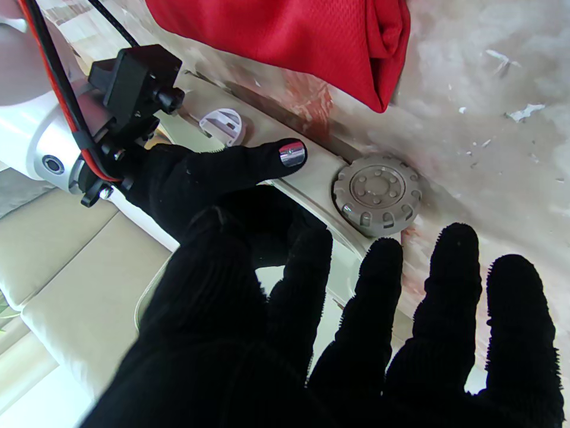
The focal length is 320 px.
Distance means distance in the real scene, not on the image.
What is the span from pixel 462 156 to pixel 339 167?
0.255 feet

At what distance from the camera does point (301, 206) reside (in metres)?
0.21

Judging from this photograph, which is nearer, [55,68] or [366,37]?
[366,37]

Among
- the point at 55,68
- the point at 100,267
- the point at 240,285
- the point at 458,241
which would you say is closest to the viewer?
the point at 240,285

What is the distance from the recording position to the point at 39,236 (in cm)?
60.7

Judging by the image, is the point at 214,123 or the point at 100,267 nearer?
the point at 214,123

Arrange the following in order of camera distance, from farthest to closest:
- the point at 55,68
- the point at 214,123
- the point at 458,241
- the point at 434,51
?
the point at 214,123, the point at 55,68, the point at 434,51, the point at 458,241

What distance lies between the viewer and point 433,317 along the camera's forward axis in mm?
105

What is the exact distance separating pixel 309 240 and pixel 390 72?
3.60 inches

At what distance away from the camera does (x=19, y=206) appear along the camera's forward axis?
65.2cm

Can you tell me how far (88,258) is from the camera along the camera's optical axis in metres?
0.58

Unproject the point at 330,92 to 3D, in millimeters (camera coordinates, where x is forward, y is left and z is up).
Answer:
(215, -31, 81)

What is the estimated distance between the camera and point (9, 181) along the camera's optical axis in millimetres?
694

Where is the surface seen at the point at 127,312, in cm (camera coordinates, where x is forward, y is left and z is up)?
(51.6, 23.9, -15.1)

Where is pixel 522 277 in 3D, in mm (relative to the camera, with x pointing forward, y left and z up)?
(97, -77, -20)

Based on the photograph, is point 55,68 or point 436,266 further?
point 55,68

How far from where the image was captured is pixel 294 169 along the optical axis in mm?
193

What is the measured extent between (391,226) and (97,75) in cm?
19.6

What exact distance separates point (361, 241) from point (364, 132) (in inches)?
2.95

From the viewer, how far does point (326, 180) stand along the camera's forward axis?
214 mm

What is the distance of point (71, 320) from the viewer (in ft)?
1.69

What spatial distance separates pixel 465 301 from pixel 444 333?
0.045 ft

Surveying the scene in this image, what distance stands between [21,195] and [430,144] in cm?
76.4
